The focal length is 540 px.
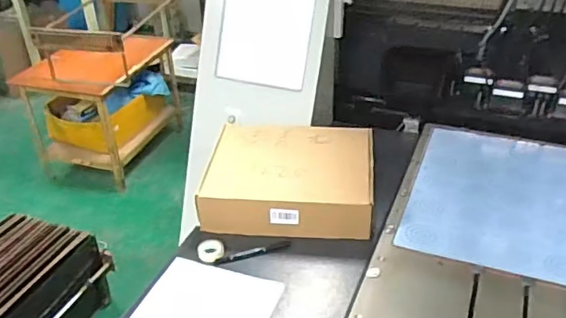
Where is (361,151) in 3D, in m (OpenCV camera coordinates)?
(0.158, -0.014, 1.075)

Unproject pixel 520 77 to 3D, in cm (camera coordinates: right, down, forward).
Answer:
(57.6, -19.7, 130.2)

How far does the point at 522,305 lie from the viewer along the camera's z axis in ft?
2.722

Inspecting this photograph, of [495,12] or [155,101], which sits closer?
[495,12]

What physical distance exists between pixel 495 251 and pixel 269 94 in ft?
2.010

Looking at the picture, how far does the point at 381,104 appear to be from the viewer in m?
1.461

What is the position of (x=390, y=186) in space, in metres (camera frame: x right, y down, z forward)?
(0.218, 0.056, 1.090)

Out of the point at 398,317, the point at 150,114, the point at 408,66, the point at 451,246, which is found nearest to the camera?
the point at 398,317

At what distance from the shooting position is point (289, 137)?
1129 millimetres

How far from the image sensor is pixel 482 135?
134.7 centimetres

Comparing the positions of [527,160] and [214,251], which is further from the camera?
[527,160]

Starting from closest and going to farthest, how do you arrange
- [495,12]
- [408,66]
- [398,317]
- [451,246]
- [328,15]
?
[398,317]
[451,246]
[328,15]
[495,12]
[408,66]

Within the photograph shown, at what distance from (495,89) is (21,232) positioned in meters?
1.525

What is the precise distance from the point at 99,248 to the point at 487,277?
136.3cm

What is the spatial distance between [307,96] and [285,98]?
72 millimetres

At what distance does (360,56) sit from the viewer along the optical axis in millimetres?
1709

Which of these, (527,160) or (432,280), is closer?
(432,280)

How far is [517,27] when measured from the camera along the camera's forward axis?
128.3cm

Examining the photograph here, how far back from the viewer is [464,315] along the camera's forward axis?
2.678ft

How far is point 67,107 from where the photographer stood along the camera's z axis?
103.52 inches

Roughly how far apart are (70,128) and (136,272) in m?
0.830

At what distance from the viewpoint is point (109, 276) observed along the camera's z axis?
74.33 inches

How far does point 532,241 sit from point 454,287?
199 mm
